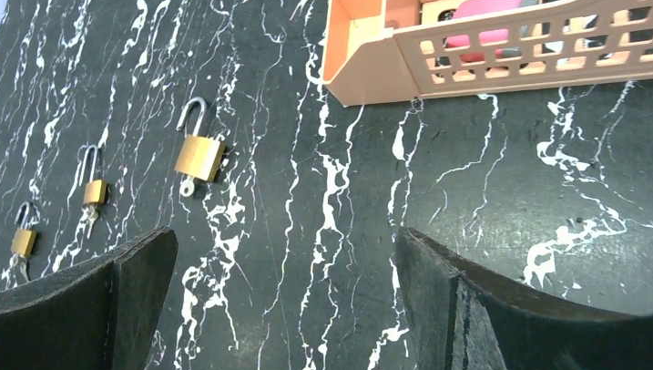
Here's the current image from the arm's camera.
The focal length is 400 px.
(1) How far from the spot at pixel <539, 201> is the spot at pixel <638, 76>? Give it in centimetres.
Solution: About 9.5cm
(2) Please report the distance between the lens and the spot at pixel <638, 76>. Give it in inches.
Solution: About 9.9in
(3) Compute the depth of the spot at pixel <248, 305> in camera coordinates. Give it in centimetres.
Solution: About 33.4cm
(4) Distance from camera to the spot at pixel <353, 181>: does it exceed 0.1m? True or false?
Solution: True
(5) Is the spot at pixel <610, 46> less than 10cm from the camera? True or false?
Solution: False
